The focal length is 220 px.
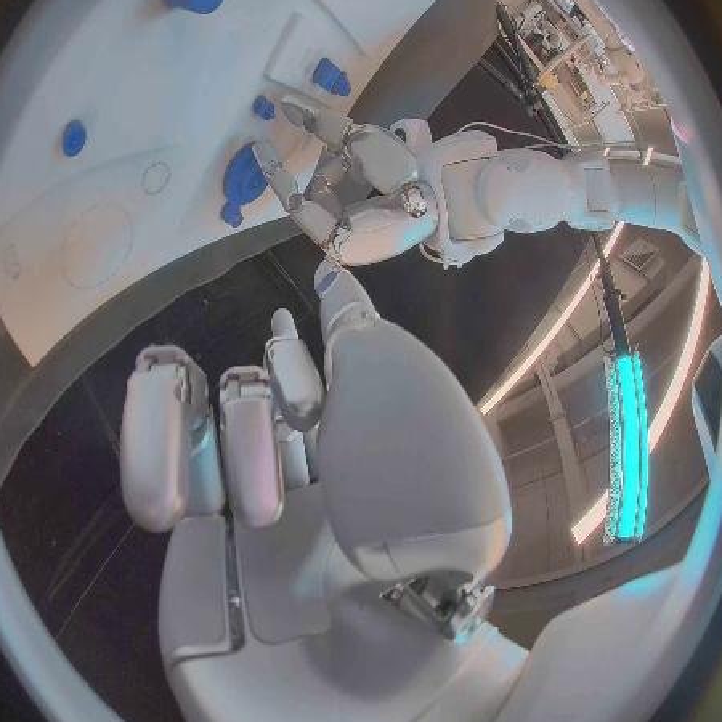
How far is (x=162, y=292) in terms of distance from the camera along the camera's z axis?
184 mm

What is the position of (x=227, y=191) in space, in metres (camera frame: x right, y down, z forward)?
(-0.132, -0.136, 0.165)

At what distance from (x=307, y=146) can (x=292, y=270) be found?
67.4 centimetres

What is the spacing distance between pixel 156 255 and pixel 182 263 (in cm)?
5.0

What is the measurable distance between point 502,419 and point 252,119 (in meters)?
3.375

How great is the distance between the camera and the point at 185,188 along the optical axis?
4.93 inches

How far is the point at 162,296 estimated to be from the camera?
0.187m

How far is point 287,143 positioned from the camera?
0.643 ft

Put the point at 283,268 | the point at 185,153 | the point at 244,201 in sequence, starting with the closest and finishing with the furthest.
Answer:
the point at 185,153 → the point at 244,201 → the point at 283,268

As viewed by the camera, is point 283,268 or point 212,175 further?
point 283,268

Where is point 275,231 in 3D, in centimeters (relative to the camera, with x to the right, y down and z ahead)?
(-15.6, -19.0, 35.0)

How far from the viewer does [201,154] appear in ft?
0.380

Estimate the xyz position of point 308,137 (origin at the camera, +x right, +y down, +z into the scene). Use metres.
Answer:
(-0.063, -0.230, 0.215)

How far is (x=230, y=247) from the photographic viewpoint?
0.851ft

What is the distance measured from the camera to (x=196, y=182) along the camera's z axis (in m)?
0.132

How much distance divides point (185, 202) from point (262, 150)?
82mm

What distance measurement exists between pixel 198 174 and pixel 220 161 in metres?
0.024

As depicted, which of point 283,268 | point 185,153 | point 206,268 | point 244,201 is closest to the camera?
point 185,153

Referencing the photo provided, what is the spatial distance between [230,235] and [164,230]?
0.114 meters

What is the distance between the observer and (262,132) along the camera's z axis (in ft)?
0.503

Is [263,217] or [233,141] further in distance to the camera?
[263,217]

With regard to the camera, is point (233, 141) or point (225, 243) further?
point (225, 243)

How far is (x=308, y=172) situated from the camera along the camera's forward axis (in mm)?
283
